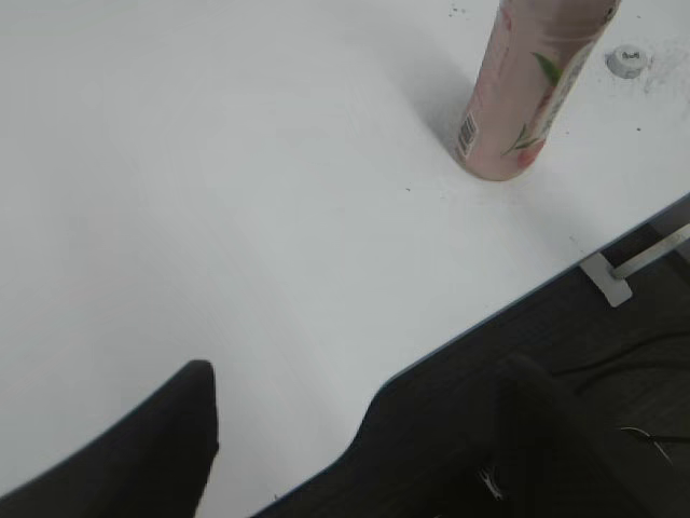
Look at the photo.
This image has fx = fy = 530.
- offset from gripper axis to the cap (centimetres; count right and down as positive): (23, -6)
- TCP to the cap along tool axis (centimetres): 36
